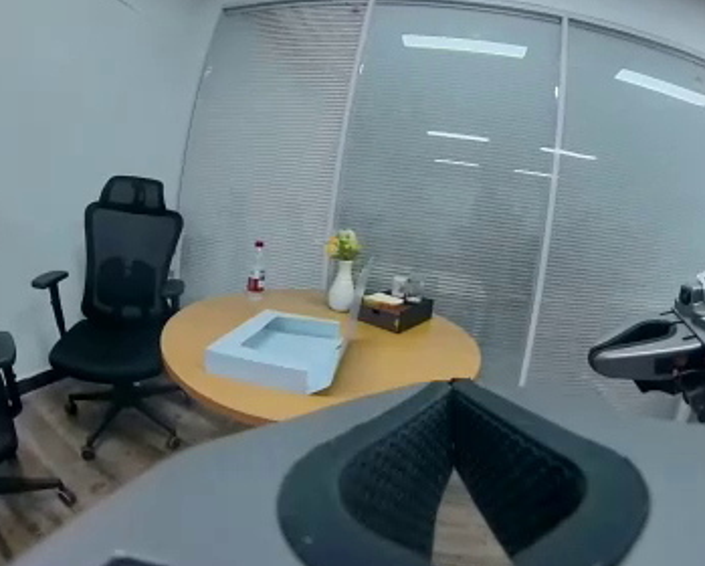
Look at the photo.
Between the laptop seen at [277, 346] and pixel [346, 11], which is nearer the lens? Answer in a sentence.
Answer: In this photo, of pixel [346, 11] and the laptop seen at [277, 346], the one closer to the camera is the laptop seen at [277, 346].
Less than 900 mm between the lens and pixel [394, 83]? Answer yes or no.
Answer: no
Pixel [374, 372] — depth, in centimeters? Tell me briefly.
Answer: The camera sees pixel [374, 372] at a depth of 79.2 cm.
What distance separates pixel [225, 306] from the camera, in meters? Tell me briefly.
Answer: The camera is separated from pixel [225, 306] by 1.161 m.
